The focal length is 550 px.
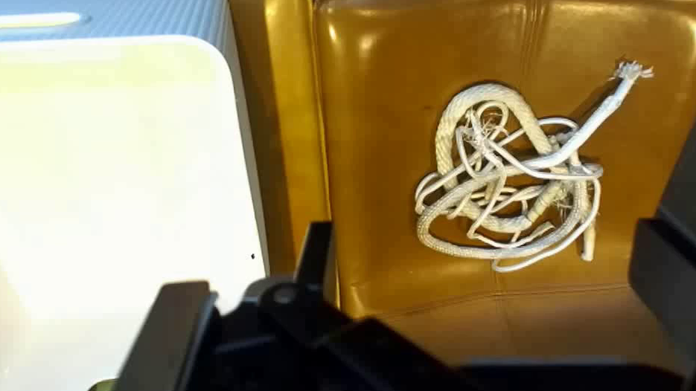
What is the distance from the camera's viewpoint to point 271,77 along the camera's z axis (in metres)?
0.503

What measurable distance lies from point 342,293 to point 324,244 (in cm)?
55.2

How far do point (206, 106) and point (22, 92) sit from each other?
0.501 ft

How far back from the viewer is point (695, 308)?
12.5cm

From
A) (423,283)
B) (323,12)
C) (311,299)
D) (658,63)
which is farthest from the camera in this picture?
(423,283)

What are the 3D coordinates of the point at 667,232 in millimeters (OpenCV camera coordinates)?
(85, 10, 139)

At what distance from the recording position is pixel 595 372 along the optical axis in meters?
0.092

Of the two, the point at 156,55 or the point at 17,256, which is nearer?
the point at 156,55

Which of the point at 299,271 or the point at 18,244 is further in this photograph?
the point at 18,244

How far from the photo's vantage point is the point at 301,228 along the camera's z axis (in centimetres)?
61.2

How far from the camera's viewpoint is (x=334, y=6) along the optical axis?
0.486 m

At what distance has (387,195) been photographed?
61.3 centimetres

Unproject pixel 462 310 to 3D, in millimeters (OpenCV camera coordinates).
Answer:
(149, 149, 700)

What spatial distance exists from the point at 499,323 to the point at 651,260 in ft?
1.894

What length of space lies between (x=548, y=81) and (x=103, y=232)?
1.603ft

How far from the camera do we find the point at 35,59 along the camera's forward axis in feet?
1.579

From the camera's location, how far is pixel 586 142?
609mm

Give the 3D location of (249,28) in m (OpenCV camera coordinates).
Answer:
(-0.083, -0.143, 0.471)

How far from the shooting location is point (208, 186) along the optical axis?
1.865 feet

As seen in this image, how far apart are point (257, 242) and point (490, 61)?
0.296m

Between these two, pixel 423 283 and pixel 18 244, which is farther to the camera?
pixel 423 283

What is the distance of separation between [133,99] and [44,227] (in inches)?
6.79

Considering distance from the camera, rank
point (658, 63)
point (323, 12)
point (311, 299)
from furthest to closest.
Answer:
1. point (658, 63)
2. point (323, 12)
3. point (311, 299)
